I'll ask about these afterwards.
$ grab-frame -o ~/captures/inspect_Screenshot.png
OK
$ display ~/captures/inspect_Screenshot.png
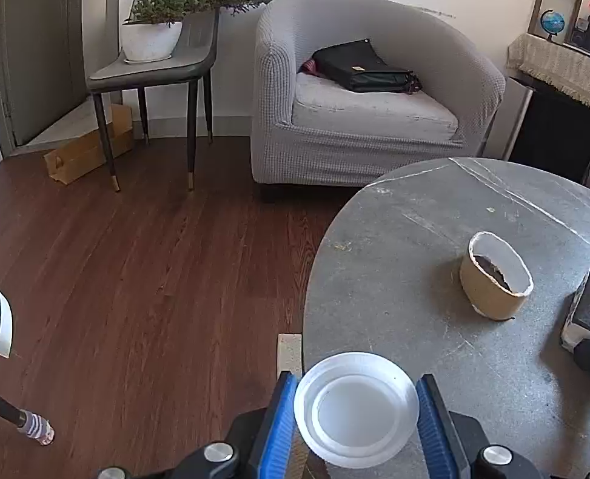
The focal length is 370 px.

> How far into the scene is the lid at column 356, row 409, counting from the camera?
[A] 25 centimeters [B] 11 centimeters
[B]
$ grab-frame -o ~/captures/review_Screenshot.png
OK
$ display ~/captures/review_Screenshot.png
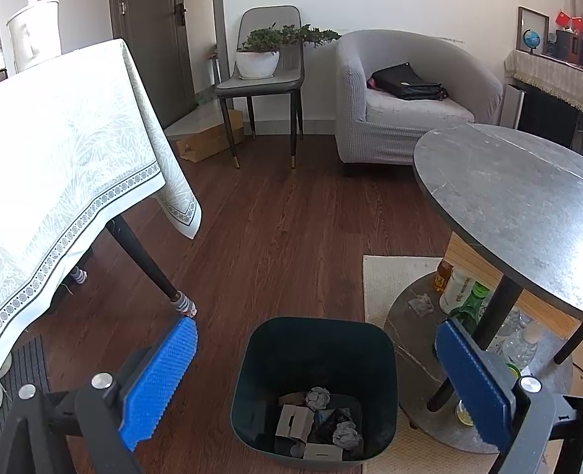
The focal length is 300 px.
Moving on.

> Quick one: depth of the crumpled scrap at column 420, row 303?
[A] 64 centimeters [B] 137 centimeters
[A]
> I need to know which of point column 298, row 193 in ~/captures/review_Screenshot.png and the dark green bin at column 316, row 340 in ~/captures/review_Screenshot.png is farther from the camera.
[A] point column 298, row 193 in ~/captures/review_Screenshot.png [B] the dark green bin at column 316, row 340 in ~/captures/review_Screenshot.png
[A]
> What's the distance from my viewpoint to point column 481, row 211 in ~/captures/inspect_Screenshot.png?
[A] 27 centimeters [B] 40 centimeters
[A]
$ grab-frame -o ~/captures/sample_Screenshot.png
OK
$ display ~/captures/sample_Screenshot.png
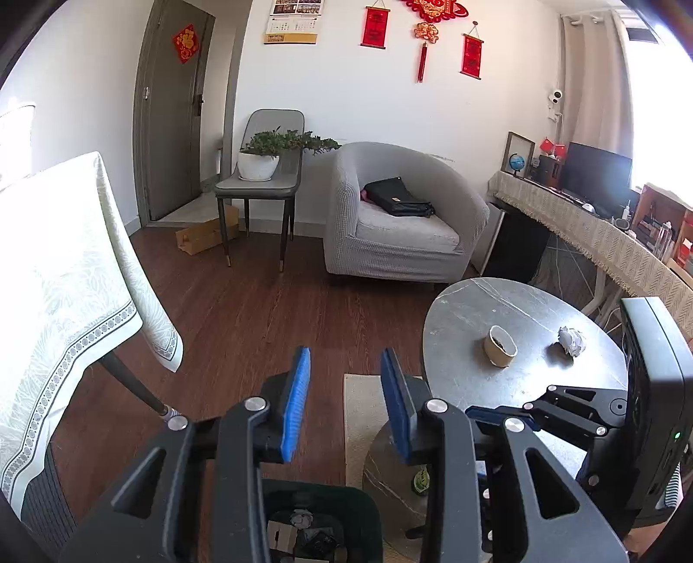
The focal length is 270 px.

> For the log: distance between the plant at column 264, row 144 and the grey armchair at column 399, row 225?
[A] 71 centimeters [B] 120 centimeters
[A]
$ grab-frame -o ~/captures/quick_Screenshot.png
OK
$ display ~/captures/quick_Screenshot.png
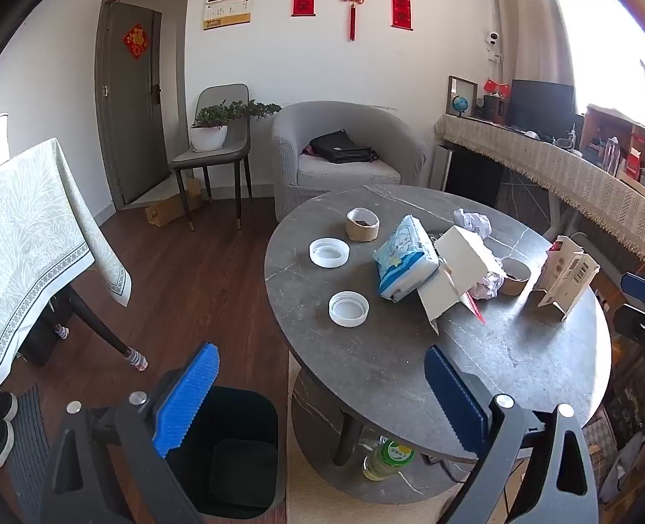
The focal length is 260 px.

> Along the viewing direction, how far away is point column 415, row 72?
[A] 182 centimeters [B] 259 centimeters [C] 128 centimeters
[C]
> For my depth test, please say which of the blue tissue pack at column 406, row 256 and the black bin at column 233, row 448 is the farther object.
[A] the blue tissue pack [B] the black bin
[B]
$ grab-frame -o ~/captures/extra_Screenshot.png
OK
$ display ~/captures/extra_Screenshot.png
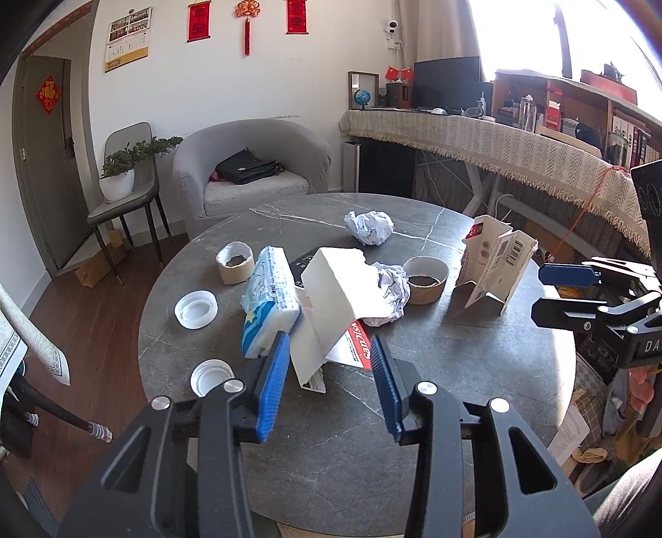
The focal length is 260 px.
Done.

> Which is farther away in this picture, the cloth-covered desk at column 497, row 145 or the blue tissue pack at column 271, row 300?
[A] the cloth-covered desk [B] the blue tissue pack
[A]
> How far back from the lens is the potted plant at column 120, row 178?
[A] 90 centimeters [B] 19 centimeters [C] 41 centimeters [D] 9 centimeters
[A]
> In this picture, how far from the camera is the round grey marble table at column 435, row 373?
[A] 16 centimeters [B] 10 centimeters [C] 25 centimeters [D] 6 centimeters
[A]
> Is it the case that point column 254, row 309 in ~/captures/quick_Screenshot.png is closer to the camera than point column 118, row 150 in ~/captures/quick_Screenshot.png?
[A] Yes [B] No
[A]
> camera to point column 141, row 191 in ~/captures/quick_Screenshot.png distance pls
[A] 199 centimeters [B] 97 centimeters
[A]
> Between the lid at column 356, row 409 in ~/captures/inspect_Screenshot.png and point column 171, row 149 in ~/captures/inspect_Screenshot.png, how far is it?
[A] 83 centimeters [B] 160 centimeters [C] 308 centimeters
[B]
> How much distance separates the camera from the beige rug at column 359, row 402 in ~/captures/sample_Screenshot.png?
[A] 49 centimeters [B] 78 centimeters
[B]
